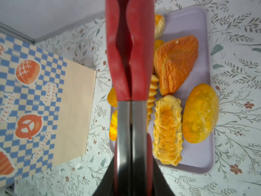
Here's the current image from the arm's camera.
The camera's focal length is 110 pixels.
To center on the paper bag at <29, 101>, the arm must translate left.
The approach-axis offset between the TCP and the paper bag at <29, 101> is 159 millimeters.
